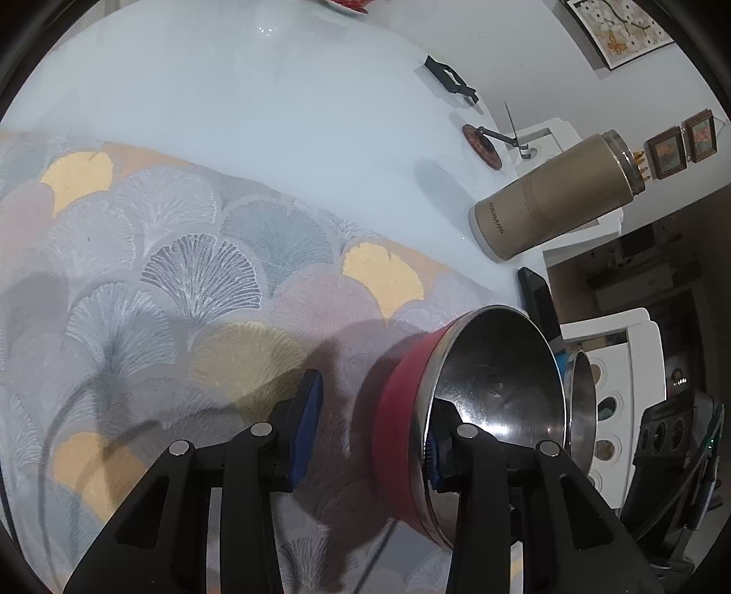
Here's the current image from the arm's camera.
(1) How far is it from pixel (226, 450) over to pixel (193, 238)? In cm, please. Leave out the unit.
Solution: 9.4
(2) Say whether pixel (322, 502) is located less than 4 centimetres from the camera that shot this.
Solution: no
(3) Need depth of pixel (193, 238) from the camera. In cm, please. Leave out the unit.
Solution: 11.1
